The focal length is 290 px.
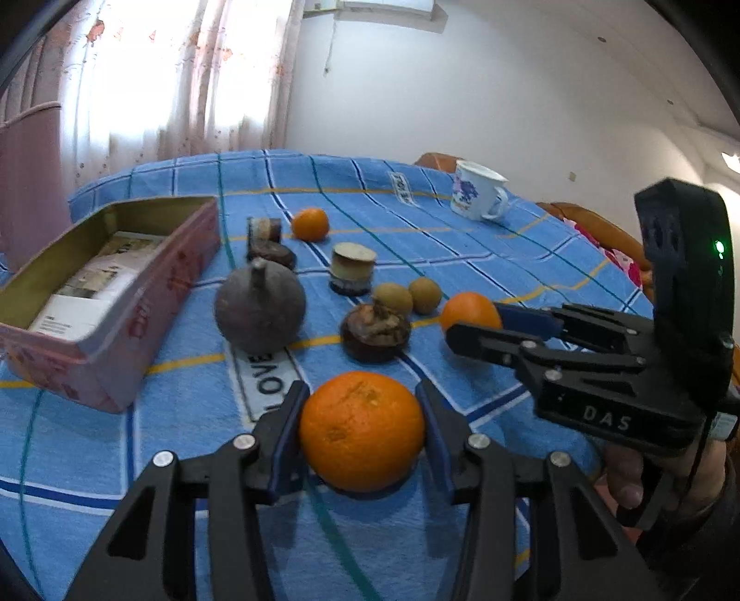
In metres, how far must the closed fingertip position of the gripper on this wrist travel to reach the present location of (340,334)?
0.039

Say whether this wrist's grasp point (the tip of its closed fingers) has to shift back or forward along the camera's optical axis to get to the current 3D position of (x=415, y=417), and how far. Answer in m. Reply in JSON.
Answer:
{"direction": "back", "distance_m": 0.039}

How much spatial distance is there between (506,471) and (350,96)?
2746mm

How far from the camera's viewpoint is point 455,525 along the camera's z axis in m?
0.087

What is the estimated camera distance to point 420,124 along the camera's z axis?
2050 mm

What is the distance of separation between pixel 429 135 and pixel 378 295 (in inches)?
101.12

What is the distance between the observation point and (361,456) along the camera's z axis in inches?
3.13

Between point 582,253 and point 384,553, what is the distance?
1.649 feet

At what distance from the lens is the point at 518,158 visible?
2082mm

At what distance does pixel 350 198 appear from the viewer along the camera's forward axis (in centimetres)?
41.4

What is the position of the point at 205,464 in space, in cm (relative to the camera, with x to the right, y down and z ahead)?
(-4.6, 4.3, 6.5)

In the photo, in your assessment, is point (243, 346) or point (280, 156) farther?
point (280, 156)

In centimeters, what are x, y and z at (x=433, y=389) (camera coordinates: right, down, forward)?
(2.7, 2.8, 10.4)

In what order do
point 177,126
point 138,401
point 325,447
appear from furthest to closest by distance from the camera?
point 177,126 > point 138,401 > point 325,447

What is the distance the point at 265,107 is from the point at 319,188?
191.8cm

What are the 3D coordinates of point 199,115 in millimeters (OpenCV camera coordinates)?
(-849, -1050, 1013)

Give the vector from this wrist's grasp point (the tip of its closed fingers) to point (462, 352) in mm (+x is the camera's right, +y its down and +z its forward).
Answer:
(54, -15, 15)

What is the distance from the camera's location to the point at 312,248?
26.0 cm

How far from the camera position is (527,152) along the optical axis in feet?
6.659

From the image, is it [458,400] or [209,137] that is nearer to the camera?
[458,400]

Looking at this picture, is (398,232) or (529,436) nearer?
(529,436)

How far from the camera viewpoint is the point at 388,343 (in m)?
0.149

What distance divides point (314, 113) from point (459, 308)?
266.6 centimetres

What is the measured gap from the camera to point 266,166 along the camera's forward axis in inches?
15.29

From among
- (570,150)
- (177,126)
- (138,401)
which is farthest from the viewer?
(570,150)

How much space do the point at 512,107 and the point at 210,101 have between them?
8.073ft

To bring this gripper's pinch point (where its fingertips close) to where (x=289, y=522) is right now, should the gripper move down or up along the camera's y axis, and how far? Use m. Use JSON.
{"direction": "down", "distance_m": 0.042}
